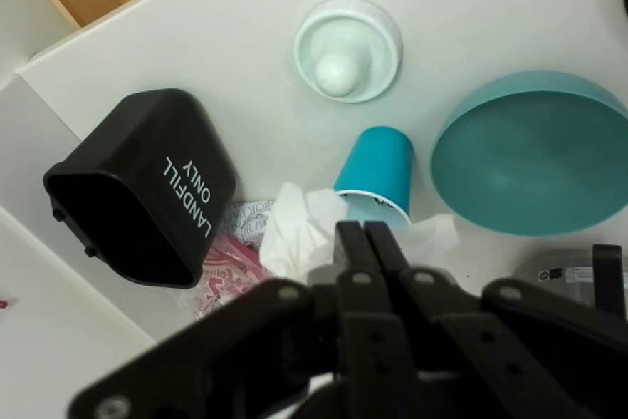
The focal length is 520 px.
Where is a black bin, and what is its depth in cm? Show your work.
Position in the image: (169, 148)
Endpoints: (95, 128), (209, 248)
Size in the image = √((209 - 95)² + (248 - 128)²) = 166 px
Physical size ≈ 18.6 cm
Distance from the camera = focal length · physical size / size in the image = 520 · 18.6 / 166 = 58.3 cm
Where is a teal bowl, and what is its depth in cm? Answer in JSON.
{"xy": [539, 162], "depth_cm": 51.5}
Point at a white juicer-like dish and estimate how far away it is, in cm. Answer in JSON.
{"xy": [350, 48], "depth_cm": 46.5}
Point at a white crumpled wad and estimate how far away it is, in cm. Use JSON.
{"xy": [297, 233], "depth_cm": 18.3}
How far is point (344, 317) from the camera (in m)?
0.104
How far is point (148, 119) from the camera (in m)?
0.554
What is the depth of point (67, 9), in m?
0.700
